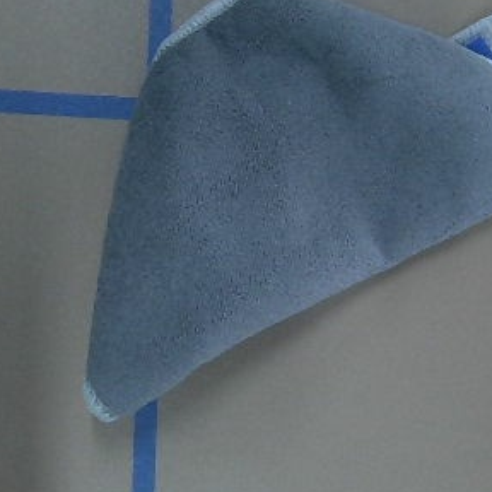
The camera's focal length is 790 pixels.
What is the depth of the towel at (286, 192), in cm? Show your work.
Physical size ~ 13.3 cm
Opposite edges: (192, 17), (340, 290)
Apparent size = sqrt((340 - 192)**2 + (290 - 17)**2) = 311 px
Distance from the camera = focal length * physical size / apparent size = 790 * 13.3 / 311 = 33.8 cm
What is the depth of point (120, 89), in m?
0.35
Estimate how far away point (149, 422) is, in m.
0.36
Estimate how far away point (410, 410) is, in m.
0.37
